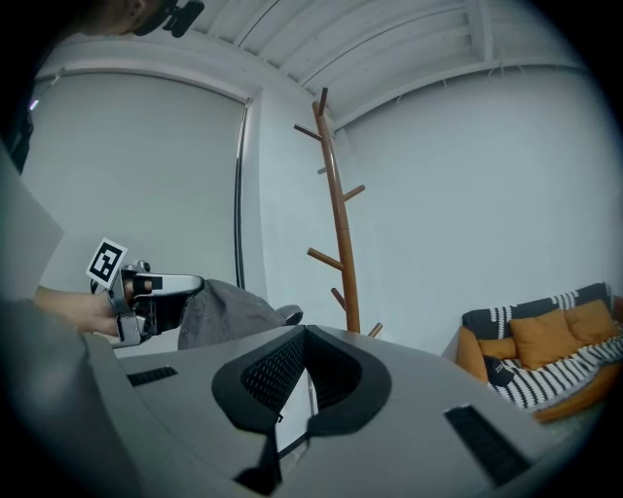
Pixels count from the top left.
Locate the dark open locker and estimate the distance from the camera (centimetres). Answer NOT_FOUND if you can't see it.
NOT_FOUND

The point at (294,186) is how far from the point at (194,231) in centimetres? A rough figure will do. Leave out the unit.
58

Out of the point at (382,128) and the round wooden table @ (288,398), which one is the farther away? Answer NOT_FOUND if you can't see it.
NOT_FOUND

Can you see a rack?
Yes

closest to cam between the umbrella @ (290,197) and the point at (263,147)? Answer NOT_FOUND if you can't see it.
NOT_FOUND

